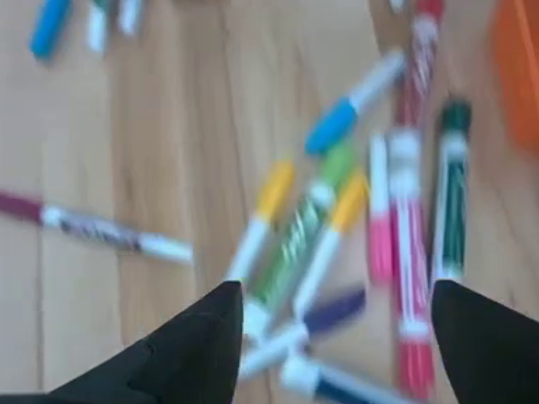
Prompt: Which side edge, left or right, could the blue marker seen at (47, 20) reach only after the longer sideways trip?
Response: right

Prompt: Suppose the image is mirrored top-to-bottom; is the blue marker seen at (47, 20) then positioned higher in it than the thick light-green marker seen at (269, 293)?
Response: no

Prompt: Panning which way, left or right, would carry the blue marker seen at (47, 20) out of view before it ever reaches the centre?
Response: right

